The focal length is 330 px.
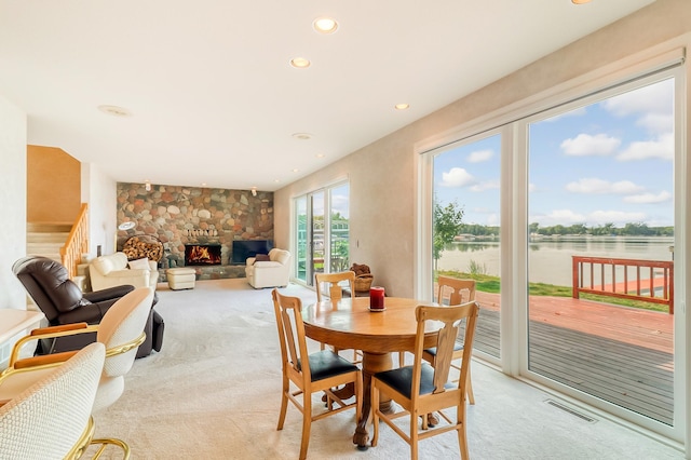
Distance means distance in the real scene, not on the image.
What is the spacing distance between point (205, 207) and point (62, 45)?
751cm

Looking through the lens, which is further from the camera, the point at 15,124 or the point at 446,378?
the point at 15,124

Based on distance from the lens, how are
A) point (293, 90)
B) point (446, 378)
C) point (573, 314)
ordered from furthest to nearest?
point (293, 90) > point (573, 314) > point (446, 378)

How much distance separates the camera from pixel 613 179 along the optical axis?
2.28 m

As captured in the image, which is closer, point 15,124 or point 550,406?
point 550,406

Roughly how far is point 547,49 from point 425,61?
87 centimetres

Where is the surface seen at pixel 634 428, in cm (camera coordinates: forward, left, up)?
(207, -180, -123)

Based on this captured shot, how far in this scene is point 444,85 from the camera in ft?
10.0

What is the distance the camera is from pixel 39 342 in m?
3.15

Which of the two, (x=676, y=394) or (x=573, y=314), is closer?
(x=676, y=394)

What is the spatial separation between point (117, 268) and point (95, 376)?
20.6 ft

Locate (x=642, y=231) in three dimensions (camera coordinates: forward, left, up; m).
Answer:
(2.13, -1.90, -0.01)

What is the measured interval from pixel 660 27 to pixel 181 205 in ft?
32.2

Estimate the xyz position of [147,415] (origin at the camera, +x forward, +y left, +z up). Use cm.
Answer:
(228, 136, -127)

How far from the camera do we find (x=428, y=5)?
1986 millimetres

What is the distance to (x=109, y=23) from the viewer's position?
6.98ft

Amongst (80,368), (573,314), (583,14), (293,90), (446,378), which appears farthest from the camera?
(293,90)

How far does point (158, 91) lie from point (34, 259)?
182cm

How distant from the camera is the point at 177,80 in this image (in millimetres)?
2936

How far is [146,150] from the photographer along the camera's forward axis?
541 cm

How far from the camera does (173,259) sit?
359 inches

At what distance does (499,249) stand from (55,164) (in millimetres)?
9227

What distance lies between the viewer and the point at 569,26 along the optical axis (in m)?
2.18
